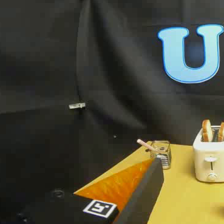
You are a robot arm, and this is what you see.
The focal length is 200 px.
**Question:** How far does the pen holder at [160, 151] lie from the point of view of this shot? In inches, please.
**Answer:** 27.6 inches.

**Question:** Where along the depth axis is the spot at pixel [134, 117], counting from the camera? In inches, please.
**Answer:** 40.4 inches.

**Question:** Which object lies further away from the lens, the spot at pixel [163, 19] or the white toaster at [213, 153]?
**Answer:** The spot at pixel [163, 19].

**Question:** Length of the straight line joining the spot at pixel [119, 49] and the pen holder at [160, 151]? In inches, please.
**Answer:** 23.5 inches.

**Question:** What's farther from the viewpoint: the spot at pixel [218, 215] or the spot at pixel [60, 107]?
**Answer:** The spot at pixel [60, 107].

